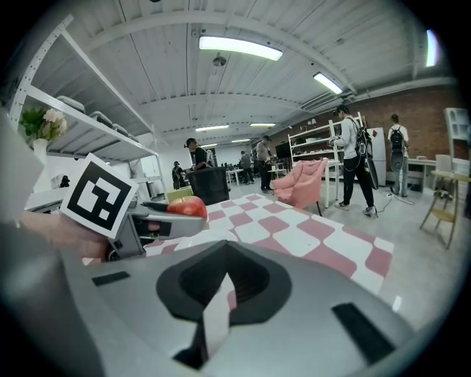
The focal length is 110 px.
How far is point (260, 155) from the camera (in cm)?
315.1
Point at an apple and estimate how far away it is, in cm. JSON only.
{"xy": [188, 208], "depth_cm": 19.3}
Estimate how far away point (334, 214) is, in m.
1.463
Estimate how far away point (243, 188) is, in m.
4.485
